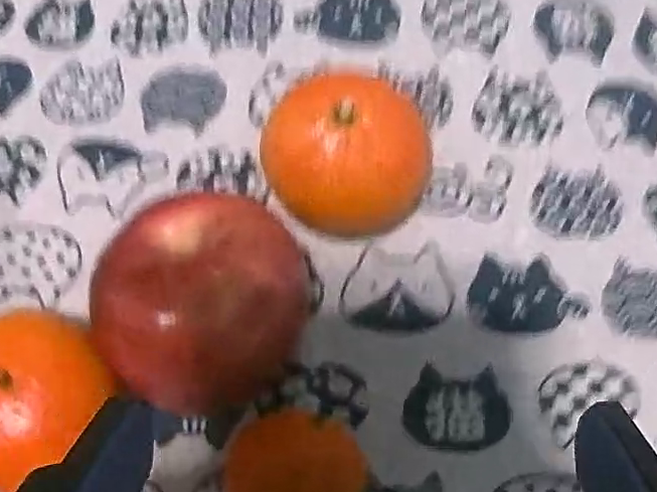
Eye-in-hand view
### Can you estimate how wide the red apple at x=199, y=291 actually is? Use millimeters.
67mm

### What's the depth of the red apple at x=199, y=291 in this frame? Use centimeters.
17.1cm

